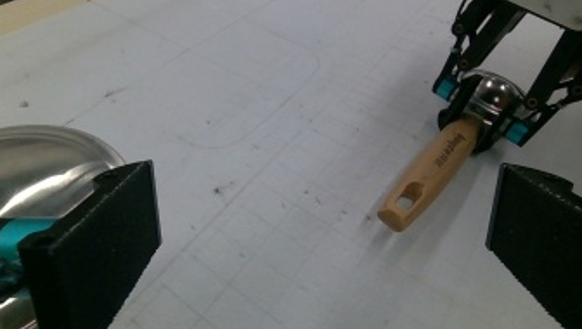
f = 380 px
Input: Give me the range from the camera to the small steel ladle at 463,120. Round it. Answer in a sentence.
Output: In this image, the depth of the small steel ladle at 463,120 is roughly 10 in.
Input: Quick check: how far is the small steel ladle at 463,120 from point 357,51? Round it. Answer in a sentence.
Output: A string stretched from the small steel ladle at 463,120 to point 357,51 would measure 5 in.
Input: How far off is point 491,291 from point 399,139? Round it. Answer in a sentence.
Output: As the crow flies, point 399,139 to point 491,291 is 4 in.
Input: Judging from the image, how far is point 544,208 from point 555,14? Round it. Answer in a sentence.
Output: The estimated distance from point 555,14 to point 544,208 is 5 in.
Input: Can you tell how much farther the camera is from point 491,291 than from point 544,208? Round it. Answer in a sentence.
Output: Seen from the camera, point 491,291 lies further off than point 544,208 by about 5 in.
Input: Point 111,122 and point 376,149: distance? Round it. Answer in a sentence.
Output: The actual distance between point 111,122 and point 376,149 is close to 7 in.
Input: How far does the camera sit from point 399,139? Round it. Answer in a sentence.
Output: Seen from the camera, point 399,139 lies at a depth of 10 in.
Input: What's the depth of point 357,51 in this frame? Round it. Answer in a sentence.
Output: Point 357,51 lies at roughly 13 in from the camera.
